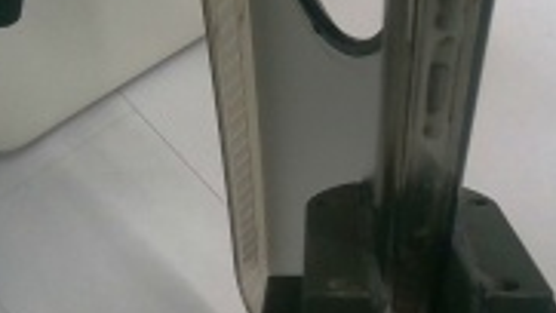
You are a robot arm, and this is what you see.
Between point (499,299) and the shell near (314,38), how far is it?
47mm.
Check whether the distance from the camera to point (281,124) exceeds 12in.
No.
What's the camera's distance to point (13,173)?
305mm.
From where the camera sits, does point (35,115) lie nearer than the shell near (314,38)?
No.
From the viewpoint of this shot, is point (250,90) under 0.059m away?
No.
